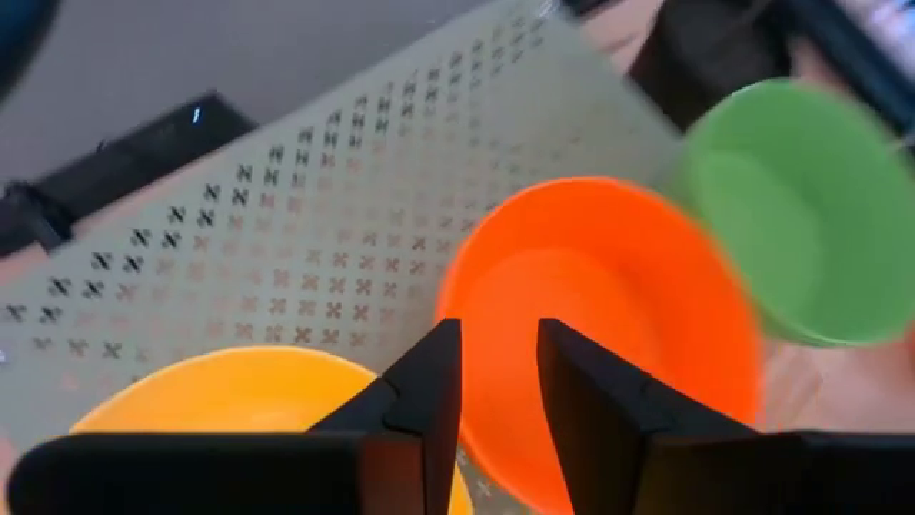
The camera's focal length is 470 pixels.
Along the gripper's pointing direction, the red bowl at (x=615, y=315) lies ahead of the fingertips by 3.1 inches.
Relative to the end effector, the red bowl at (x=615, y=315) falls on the right.
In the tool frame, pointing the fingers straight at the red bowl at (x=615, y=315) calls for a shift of 2.2 inches to the right and 1.3 inches down.
